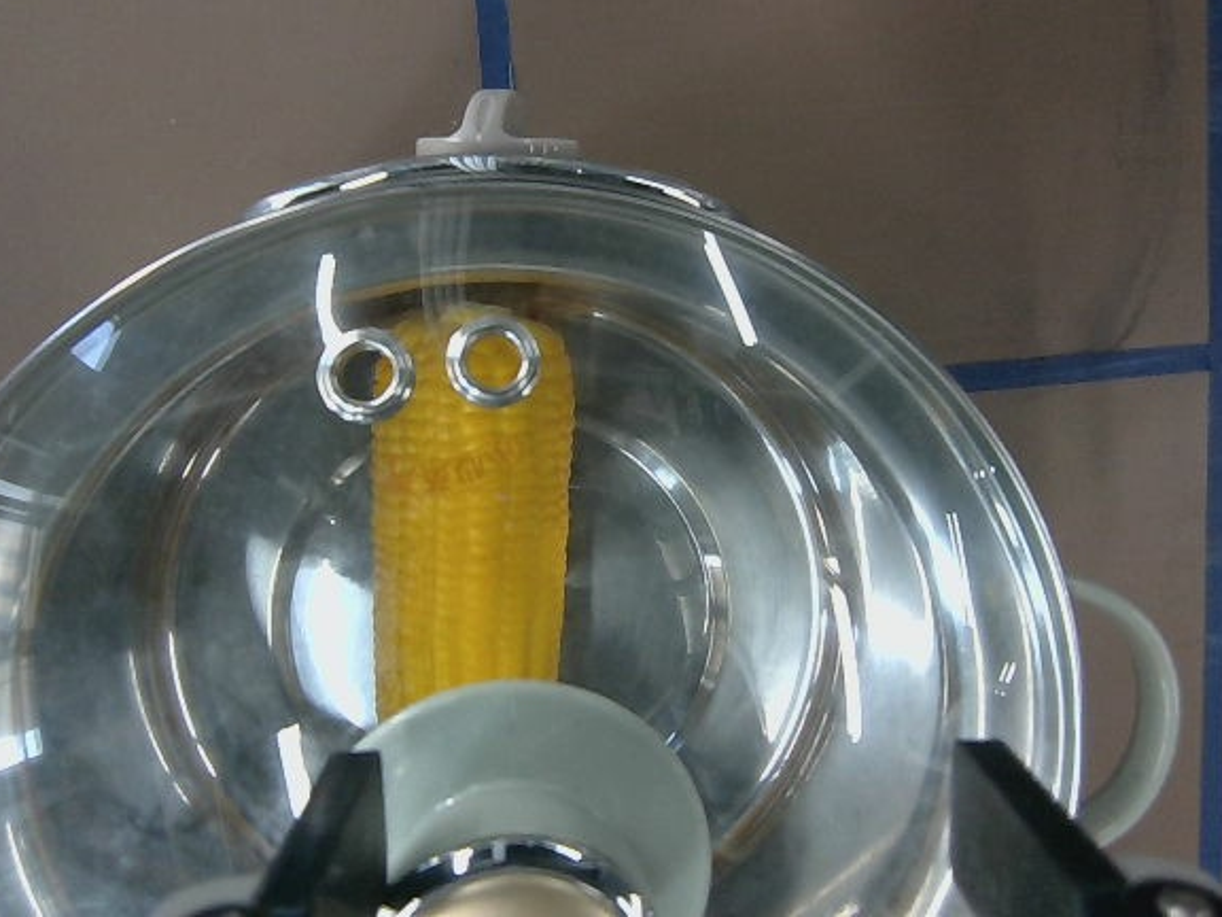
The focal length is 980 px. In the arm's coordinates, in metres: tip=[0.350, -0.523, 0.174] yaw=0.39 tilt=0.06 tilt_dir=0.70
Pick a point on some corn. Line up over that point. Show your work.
Corn: pixel (469, 480)
Spot straight below the gripper: (655, 738)
Gap right in the image ~ -0.037 m
Gap up in the image ~ 0.037 m
Image right, in the arm's axes = (cos(yaw), sin(yaw)) = (cos(0.39), sin(0.39)) = (0.925, 0.380)
Image up, in the arm's axes = (-sin(yaw), cos(yaw)) = (-0.380, 0.925)
Move = gap right * image right + gap up * image up = -0.037 * (0.925, 0.380) + 0.037 * (-0.380, 0.925) = (-0.048, 0.020) m
Goal = tip + move = (0.350, -0.523) + (-0.048, 0.020) = (0.302, -0.503) m
Length of the move = sqrt((-0.048)**2 + 0.020**2) = 0.052 m
Lined up already (within 0.02 m)? 0.052 >= 0.02, so no
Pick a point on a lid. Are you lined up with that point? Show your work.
Lid: pixel (461, 419)
Spot straight below the gripper: (655, 738)
Gap right in the image ~ -0.038 m
Gap up in the image ~ 0.051 m
Image right, in the arm's axes = (cos(yaw), sin(yaw)) = (cos(0.39), sin(0.39)) = (0.925, 0.380)
Image up, in the arm's axes = (-sin(yaw), cos(yaw)) = (-0.380, 0.925)
Move = gap right * image right + gap up * image up = -0.038 * (0.925, 0.380) + 0.051 * (-0.380, 0.925) = (-0.055, 0.033) m
Goal = tip + move = (0.350, -0.523) + (-0.055, 0.033) = (0.295, -0.490) m
Length of the move = sqrt((-0.055)**2 + 0.033**2) = 0.064 m
Lined up (within 0.02 m)? 0.064 >= 0.02, so no
